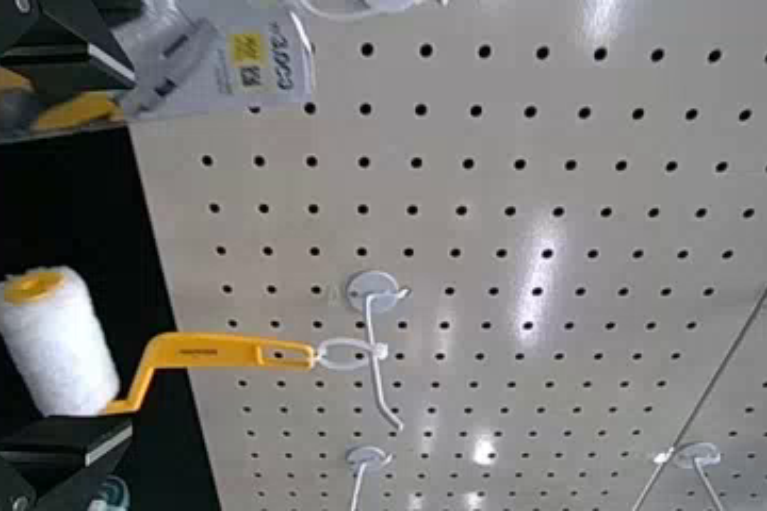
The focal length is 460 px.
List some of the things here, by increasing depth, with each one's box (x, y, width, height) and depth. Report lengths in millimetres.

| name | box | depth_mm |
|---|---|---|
| white metal hook | [347, 270, 64, 162] | 298 |
| white metal hook | [347, 445, 45, 66] | 389 |
| white metal hook | [673, 443, 51, 68] | 390 |

